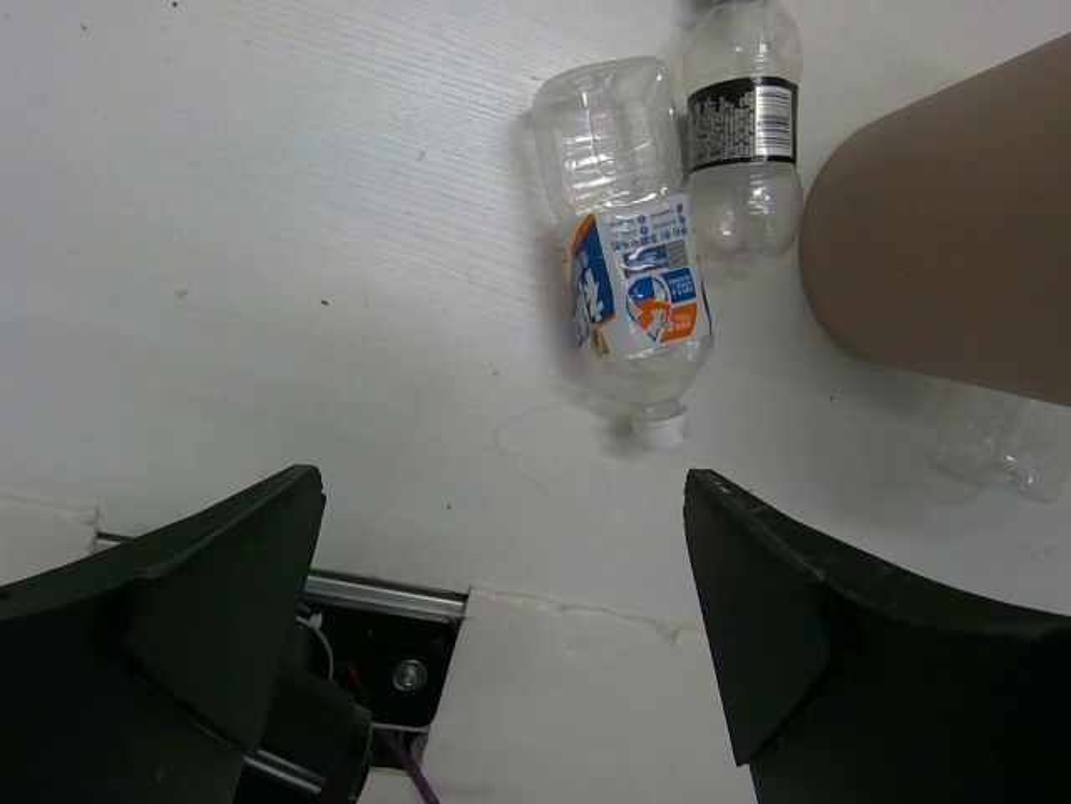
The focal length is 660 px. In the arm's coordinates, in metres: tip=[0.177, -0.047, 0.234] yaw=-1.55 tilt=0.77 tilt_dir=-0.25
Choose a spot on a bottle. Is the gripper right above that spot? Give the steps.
Bottle: at (604, 124)
Going straight down, the gripper lands at: (418, 379)
Error right in the image ~ 0.089 m
Error up in the image ~ 0.126 m
Image right, in the arm's axes = (cos(yaw), sin(yaw)) = (cos(-1.55), sin(-1.55)) = (0.021, -1.000)
Image up, in the arm's axes = (-sin(yaw), cos(yaw)) = (1.000, 0.021)
Move = error right * image right + error up * image up = 0.089 * (0.021, -1.000) + 0.126 * (1.000, 0.021) = (0.128, -0.086) m
New position = tip + move = (0.177, -0.047) + (0.128, -0.086) = (0.305, -0.133) m
Length of the move = sqrt(0.128**2 + (-0.086)**2) = 0.154 m
Lined up (within 0.02 m)? 0.154 >= 0.02, so no
